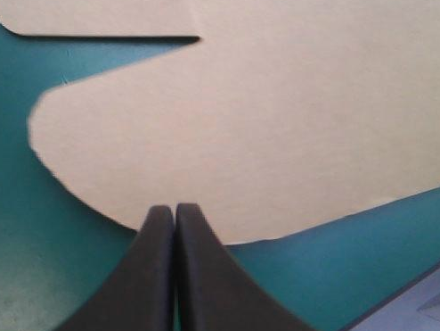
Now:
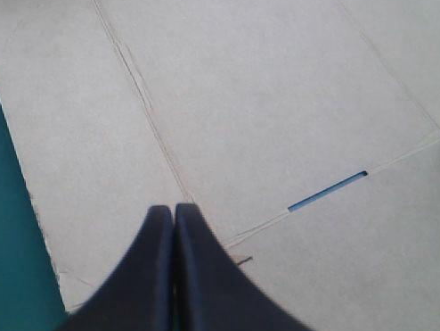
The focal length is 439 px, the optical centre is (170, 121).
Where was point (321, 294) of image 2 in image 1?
[298, 170]
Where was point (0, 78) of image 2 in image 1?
out of view
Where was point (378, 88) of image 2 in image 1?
out of view
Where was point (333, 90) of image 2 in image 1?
out of view
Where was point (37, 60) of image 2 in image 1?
out of view
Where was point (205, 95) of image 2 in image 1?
out of view
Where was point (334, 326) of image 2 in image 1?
[312, 206]
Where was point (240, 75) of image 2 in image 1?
out of view
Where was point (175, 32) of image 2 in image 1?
out of view
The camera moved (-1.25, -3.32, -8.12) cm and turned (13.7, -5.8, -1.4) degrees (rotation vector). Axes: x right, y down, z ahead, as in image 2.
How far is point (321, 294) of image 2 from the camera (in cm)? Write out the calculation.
In image 1: (298, 170)
Lens distortion: small
Without the rotation = (298, 170) rotated by (-13.7, 5.8, 1.4) degrees = (355, 290)
Disparity in x = 355 − 321 = 34 px
Pixels from centre = 355 − 170 = 185 px
Depth = (focal length × move right − pixels from centre × move ahead) ÷ disparity = (439 × (-1.25) − 185 × (-8.12)) ÷ 34 = (-548.75 − (-1502.2)) ÷ 34 = 953.45 ÷ 34 = 28.0 cm
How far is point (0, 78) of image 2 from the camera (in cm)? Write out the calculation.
In image 1: out of view, so can't triangulate
Depth by eye ≈ 36.1 cm
